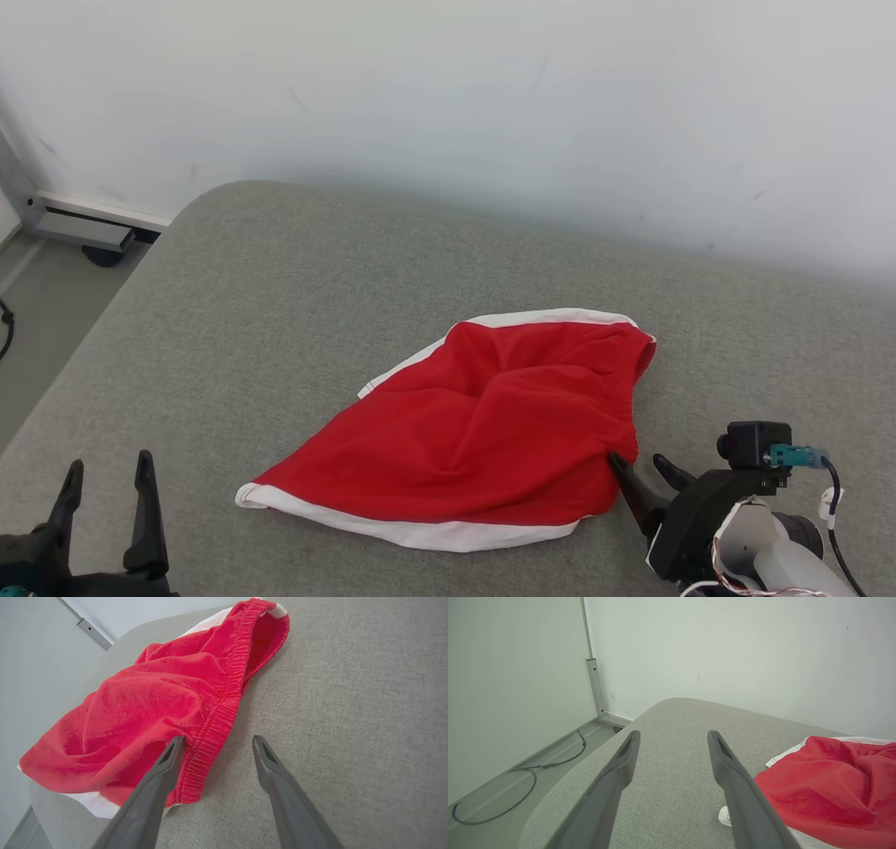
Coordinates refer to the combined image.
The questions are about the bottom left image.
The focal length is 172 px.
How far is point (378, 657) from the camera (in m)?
0.125
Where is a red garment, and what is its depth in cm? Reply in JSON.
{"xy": [147, 709], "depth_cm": 13.4}
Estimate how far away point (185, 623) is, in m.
0.307
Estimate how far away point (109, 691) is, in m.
0.141
